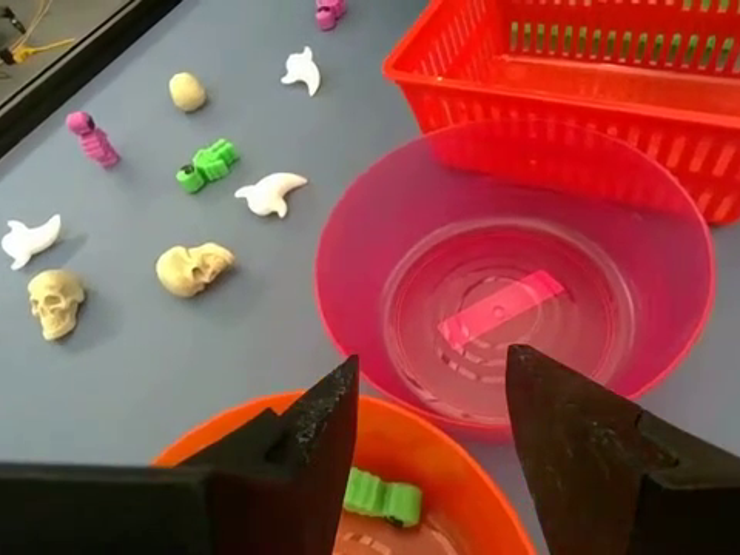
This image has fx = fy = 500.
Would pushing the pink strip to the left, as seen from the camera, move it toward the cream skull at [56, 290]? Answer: yes
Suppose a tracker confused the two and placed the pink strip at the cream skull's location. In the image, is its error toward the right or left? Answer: left
